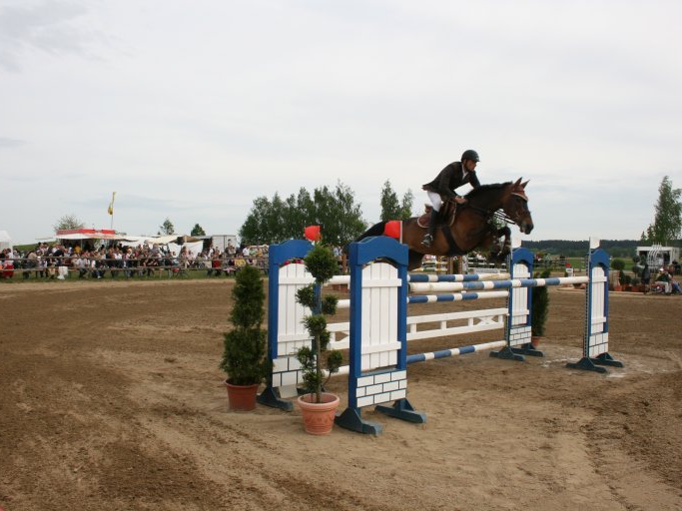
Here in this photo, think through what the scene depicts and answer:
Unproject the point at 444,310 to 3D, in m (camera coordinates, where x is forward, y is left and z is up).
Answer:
(12.98, -2.59, -1.38)

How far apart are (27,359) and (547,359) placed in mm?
6294

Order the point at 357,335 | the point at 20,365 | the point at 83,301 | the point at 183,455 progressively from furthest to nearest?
1. the point at 83,301
2. the point at 20,365
3. the point at 357,335
4. the point at 183,455

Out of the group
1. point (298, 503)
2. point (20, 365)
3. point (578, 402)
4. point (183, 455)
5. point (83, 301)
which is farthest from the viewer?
point (83, 301)

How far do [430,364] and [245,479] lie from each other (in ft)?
13.4

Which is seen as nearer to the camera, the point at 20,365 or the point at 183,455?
the point at 183,455

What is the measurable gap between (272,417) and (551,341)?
5734mm

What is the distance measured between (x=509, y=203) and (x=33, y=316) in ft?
27.8

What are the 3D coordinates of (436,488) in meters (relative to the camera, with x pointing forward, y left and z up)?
(2.78, -0.51, -1.25)

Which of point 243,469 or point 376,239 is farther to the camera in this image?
point 376,239

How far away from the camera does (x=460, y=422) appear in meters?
4.04

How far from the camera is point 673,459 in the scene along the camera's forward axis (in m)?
3.23

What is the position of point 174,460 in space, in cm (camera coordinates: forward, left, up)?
(308, 97, -120)

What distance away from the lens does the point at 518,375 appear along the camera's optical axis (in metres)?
5.87

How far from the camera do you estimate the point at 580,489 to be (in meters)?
2.81

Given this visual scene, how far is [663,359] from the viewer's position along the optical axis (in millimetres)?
6701

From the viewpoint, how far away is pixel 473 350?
19.5ft

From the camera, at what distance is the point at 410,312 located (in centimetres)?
1185

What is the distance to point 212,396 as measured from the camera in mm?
4711

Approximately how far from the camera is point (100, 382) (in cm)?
492

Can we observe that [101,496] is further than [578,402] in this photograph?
No

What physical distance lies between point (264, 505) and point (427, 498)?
823 mm

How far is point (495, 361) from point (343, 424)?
3523 millimetres
